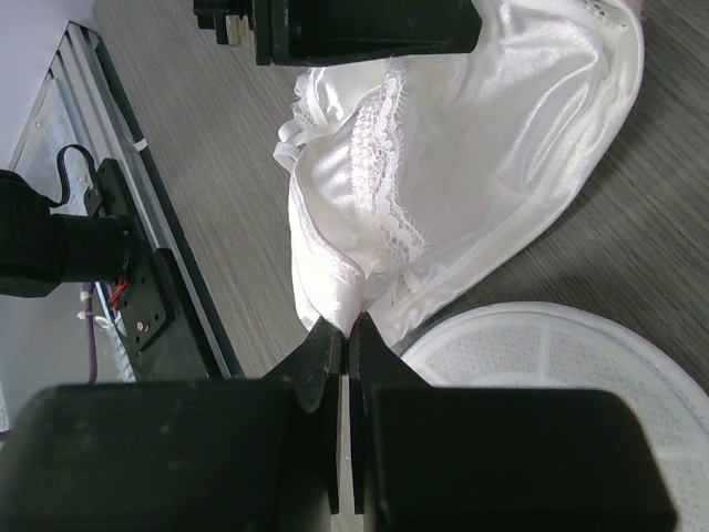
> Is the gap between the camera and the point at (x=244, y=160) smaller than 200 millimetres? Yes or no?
No
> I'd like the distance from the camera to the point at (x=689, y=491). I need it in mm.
Approximately 167 millimetres
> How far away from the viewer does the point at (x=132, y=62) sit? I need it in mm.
Approximately 438 millimetres
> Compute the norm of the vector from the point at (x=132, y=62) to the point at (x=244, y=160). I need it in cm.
Approximately 21 centimetres
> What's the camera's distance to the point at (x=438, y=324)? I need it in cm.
Approximately 24 centimetres
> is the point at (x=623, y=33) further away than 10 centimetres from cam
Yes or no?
Yes
